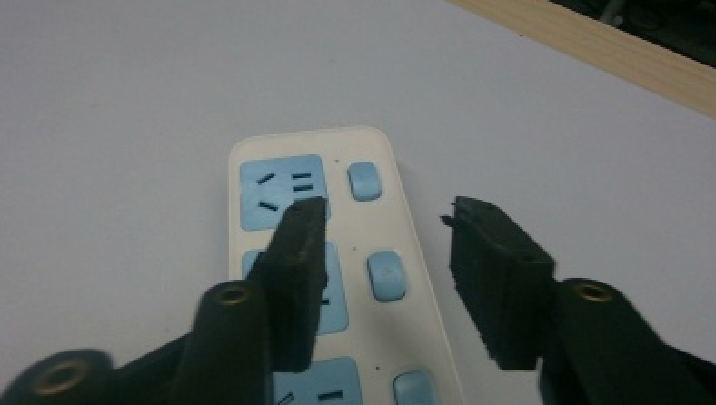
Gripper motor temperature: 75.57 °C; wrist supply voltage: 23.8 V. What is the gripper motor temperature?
75.57 °C

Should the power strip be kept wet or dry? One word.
Dry

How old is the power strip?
I can't tell its age from a photo.

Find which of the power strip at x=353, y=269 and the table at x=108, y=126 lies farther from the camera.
As for the power strip at x=353, y=269 and the table at x=108, y=126, the farther away is the table.

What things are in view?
A white power strip with blue sockets and switches, a pale flat surface, a wood-coloured edge strip and two dark gripper fingers.

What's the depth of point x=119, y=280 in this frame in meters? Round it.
The range from the camera to point x=119, y=280 is 0.16 m.

